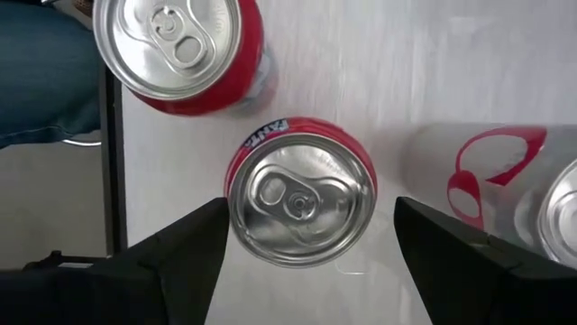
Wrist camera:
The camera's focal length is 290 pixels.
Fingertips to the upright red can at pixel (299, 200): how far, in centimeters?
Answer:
About 0.8 cm.
